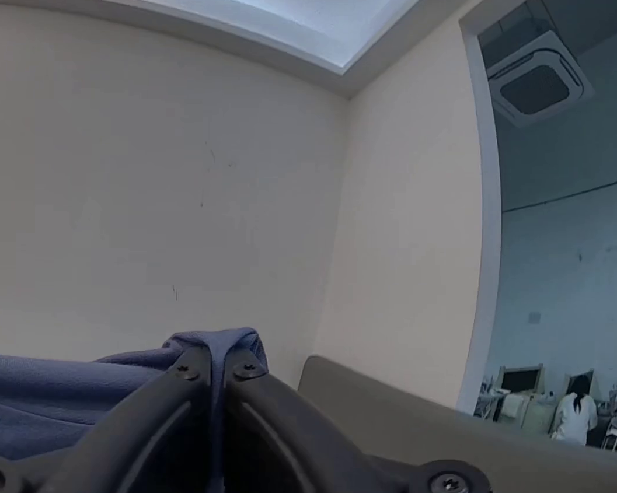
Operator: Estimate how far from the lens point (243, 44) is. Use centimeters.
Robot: ~141.3 centimeters
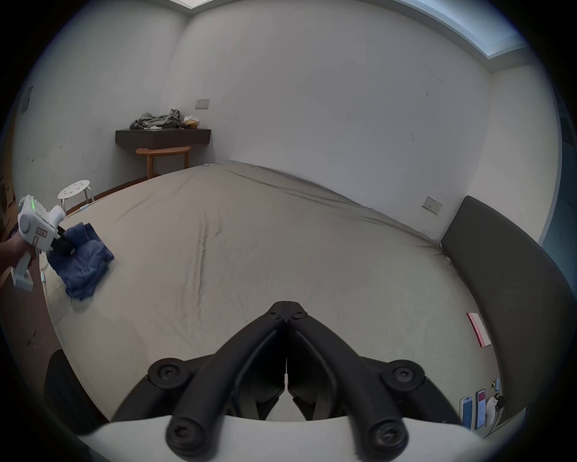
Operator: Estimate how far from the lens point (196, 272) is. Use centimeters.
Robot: ~37.3 centimeters
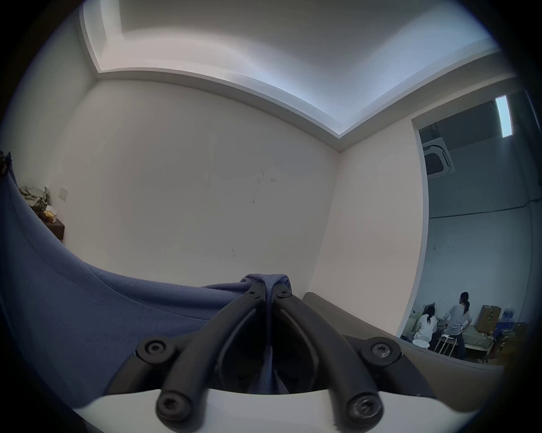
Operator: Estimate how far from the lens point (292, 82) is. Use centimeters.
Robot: ~114.3 centimeters
